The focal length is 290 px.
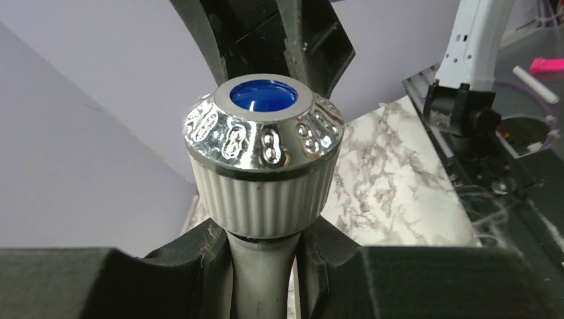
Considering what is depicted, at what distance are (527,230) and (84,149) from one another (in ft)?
3.005

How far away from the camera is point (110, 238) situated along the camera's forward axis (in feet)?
2.309

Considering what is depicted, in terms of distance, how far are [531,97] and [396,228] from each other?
336 mm

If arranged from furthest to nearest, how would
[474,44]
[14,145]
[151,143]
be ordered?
[151,143], [14,145], [474,44]

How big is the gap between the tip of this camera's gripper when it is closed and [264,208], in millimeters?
88

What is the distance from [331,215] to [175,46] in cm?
55.7

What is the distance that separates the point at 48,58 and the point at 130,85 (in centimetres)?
20.3

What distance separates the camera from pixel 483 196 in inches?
17.16

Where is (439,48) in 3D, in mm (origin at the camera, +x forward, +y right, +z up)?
(696, 377, 279)

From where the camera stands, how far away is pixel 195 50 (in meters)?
0.719

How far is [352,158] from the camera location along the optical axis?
0.667 metres

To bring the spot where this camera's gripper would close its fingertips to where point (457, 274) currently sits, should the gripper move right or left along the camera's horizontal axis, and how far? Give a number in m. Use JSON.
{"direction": "right", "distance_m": 0.028}

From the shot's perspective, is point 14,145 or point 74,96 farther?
point 74,96

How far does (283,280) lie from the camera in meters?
0.090

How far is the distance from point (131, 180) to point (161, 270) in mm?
879

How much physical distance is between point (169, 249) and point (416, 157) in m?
0.569

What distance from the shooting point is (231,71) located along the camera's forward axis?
186mm

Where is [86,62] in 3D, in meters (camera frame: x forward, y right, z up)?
(0.743, -0.517, 0.261)

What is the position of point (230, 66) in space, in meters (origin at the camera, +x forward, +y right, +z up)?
(0.188, -0.036, 0.063)

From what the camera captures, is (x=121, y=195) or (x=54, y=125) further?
(x=121, y=195)

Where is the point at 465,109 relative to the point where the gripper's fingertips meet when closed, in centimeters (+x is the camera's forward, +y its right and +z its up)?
(24.6, 25.8, 9.3)

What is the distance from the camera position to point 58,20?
0.677m

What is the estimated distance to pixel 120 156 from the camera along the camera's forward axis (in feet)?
2.687

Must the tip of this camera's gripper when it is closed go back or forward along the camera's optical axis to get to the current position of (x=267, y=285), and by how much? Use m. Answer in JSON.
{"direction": "back", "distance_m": 0.061}

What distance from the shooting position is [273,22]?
0.199 metres

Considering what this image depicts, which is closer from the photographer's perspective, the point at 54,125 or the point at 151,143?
the point at 54,125

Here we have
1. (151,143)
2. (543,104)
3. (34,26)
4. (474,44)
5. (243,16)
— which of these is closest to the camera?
(243,16)
